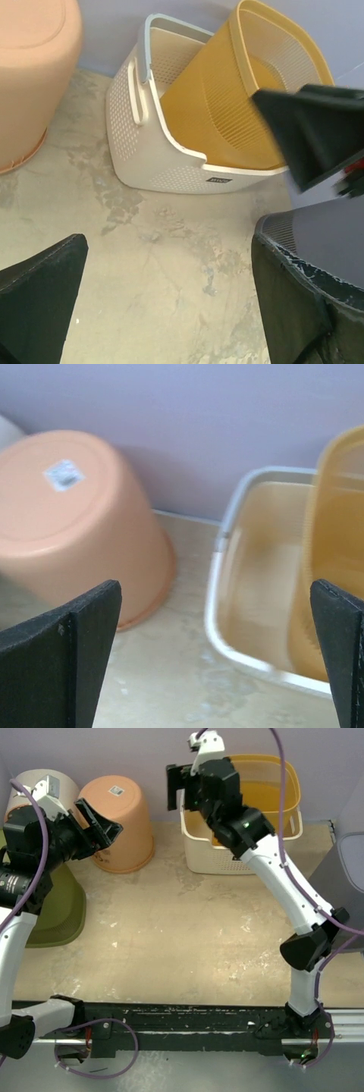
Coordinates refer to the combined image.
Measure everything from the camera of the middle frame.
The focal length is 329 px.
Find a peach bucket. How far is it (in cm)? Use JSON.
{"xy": [57, 515], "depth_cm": 36.4}
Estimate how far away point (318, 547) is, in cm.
50.1
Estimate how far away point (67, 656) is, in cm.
9.4
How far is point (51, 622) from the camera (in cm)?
9.3
